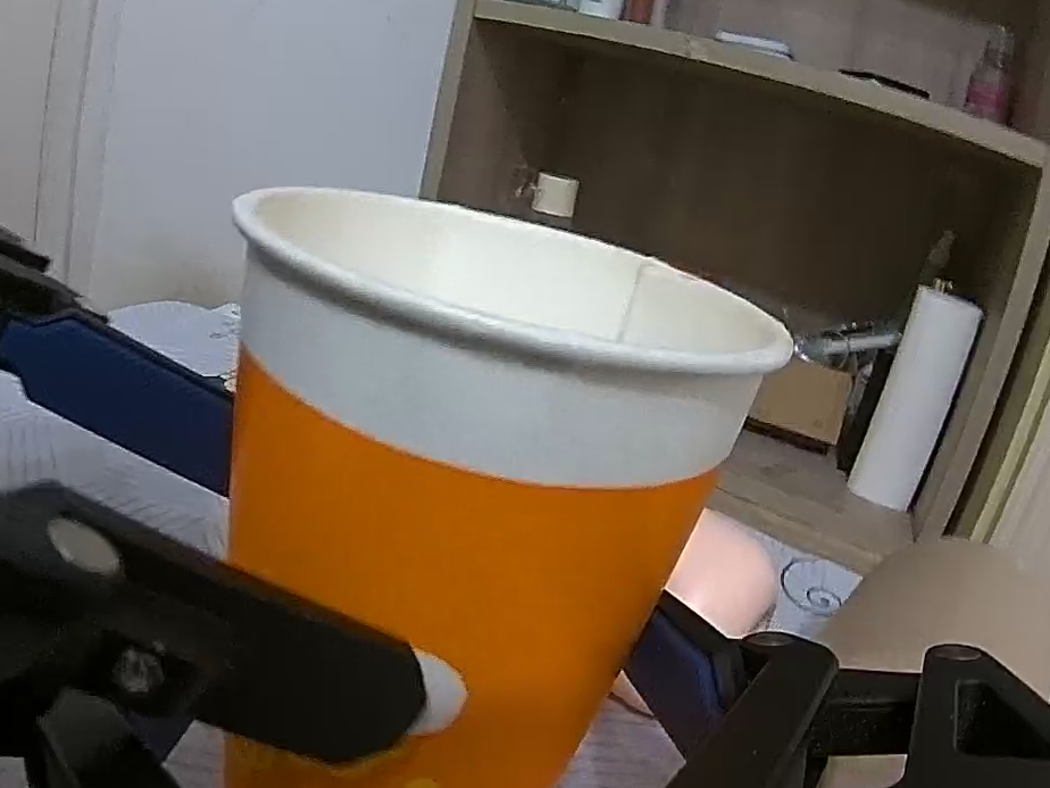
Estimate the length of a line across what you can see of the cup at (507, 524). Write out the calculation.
True span: about 5.9 cm
Edge pixels: (230, 520), (691, 528)
Apparent span = sqrt((691 - 230)^2 + (528 - 520)^2) = 461 px
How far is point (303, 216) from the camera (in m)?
0.125
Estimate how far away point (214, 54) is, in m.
1.212
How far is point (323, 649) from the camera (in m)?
0.088
